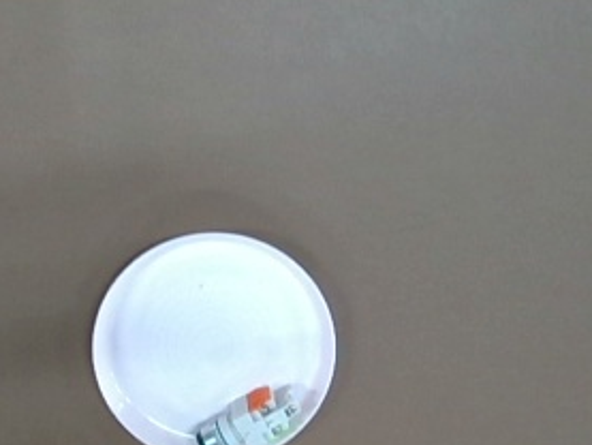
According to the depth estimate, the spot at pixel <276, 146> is 24 inches from the camera.
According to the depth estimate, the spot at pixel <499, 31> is 24 inches from the camera.
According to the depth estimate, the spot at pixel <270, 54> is 24 inches from the camera.
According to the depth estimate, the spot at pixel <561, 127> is 25 inches from the camera.
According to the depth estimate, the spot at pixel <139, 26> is 23 inches from the camera.
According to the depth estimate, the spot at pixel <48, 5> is 23 inches from the camera.
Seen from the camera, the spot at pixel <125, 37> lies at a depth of 23 inches.
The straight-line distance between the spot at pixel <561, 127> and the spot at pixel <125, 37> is 13 inches.
